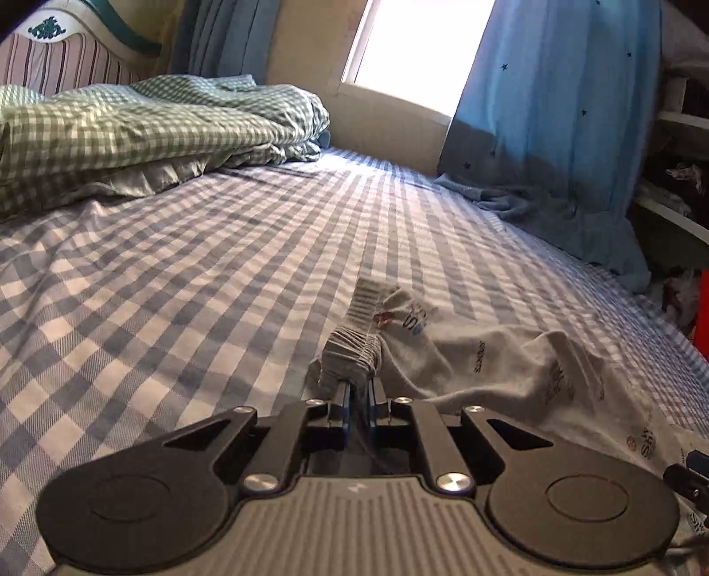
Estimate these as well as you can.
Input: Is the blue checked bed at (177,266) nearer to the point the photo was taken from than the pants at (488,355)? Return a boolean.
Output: false
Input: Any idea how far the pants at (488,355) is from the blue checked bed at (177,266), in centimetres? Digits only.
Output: 26.5
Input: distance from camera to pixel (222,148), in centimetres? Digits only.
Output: 51.0
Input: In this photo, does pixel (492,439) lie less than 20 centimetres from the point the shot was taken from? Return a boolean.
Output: true
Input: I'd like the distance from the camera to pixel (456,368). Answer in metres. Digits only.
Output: 0.206
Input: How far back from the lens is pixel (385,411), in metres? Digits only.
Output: 0.103
